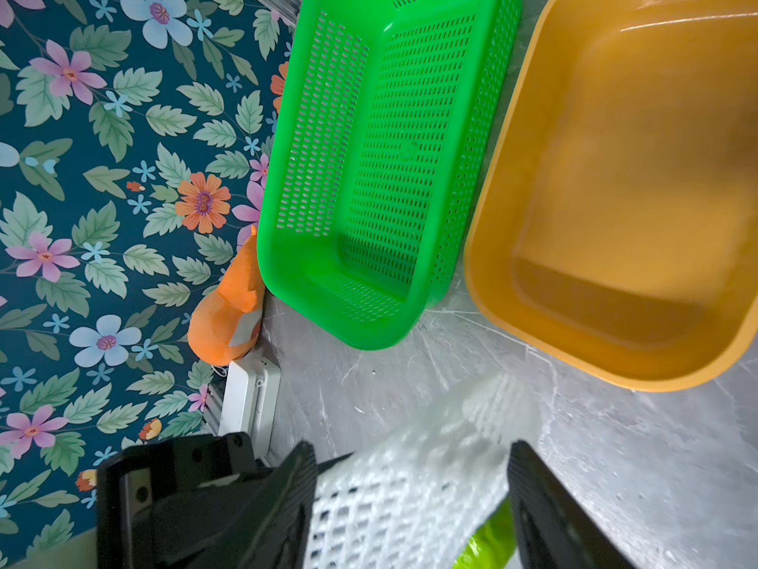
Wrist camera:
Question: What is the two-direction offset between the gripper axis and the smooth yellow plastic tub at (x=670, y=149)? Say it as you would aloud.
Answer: Right by nineteen centimetres, up by six centimetres.

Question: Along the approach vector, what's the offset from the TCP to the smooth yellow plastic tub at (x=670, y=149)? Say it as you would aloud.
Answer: Eighteen centimetres.

